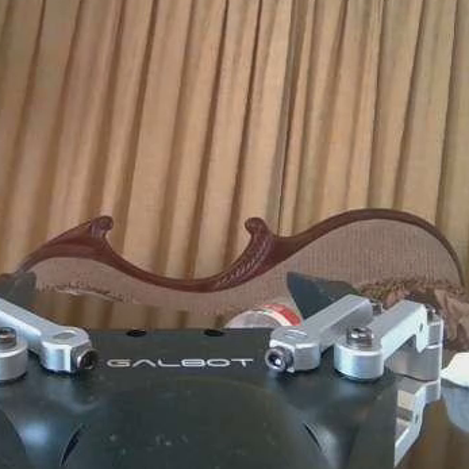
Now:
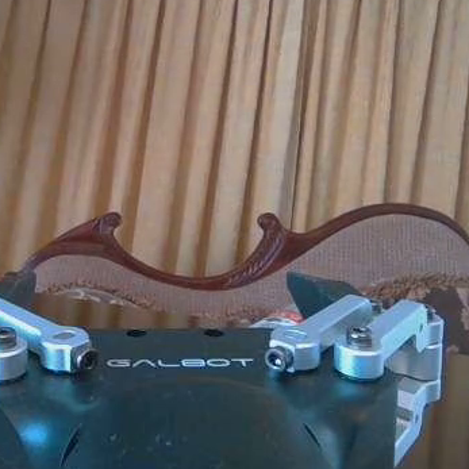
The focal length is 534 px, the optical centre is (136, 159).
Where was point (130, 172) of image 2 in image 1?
[121, 177]
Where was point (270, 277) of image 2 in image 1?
[257, 279]
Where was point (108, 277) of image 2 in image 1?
[100, 279]
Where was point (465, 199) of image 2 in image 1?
[445, 205]
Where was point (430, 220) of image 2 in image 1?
[411, 225]
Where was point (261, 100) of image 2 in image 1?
[249, 108]
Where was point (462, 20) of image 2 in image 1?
[443, 33]
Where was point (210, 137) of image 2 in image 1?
[199, 143]
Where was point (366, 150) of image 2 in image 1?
[351, 157]
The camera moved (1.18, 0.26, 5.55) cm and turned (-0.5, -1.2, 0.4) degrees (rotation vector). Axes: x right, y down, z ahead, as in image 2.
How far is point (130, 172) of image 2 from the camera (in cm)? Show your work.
Same point in image 1: (121, 177)
Lens distortion: small
Corrected for the turn = (121, 177) rotated by (0.5, 1.2, -0.4) degrees = (132, 172)
Disparity in x = 132 − 130 = 2 px, too small to triangulate
Depth ≈ 243.0 cm
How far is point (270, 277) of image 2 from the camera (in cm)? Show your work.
Same point in image 1: (257, 279)
Lens distortion: small
Corrected for the turn = (257, 279) rotated by (0.5, 1.2, -0.4) degrees = (269, 274)
Disparity in y = 274 − 277 = -3 px, too small to triangulate
Depth ≈ 186.8 cm
